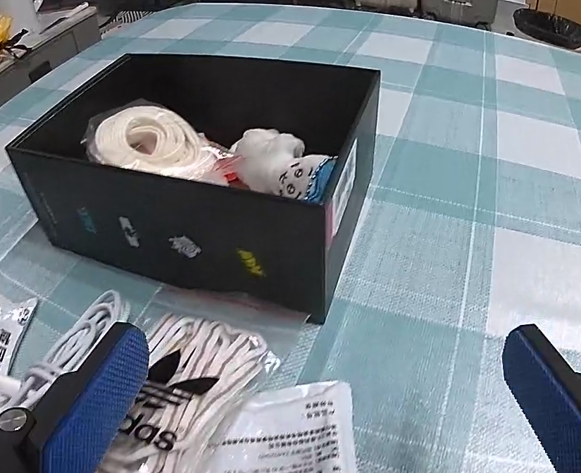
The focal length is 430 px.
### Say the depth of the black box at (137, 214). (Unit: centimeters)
19 centimeters

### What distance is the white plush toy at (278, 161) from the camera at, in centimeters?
22 centimeters

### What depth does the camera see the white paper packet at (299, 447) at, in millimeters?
151 millimeters

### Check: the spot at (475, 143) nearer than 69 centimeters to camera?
yep

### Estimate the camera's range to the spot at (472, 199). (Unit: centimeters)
25 centimeters

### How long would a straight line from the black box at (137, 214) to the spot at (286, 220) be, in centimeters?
7 centimeters

